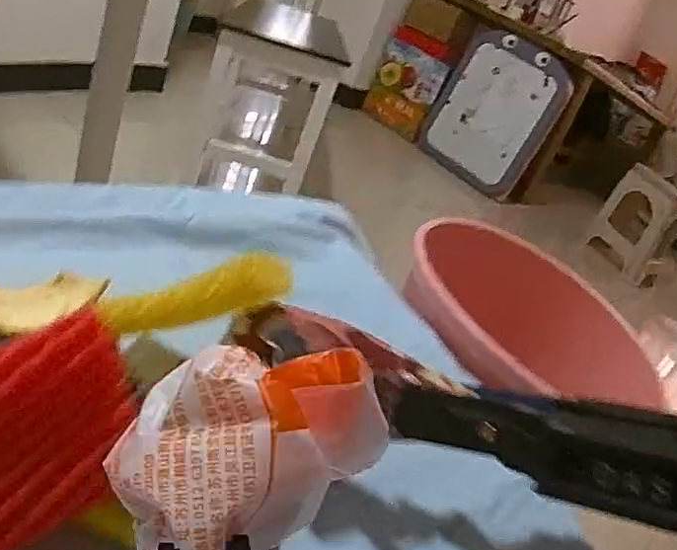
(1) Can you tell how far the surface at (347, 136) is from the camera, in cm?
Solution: Maybe 242.6 cm.
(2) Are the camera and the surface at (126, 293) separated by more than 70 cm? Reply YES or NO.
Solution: NO.
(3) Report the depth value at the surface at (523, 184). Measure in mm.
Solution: Approximately 2595 mm.
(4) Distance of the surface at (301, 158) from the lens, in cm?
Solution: Estimated at 148.1 cm.
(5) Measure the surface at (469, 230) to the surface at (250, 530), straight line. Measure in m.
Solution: Somewhere around 0.394 m.
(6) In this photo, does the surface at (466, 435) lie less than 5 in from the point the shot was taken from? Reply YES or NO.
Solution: NO.
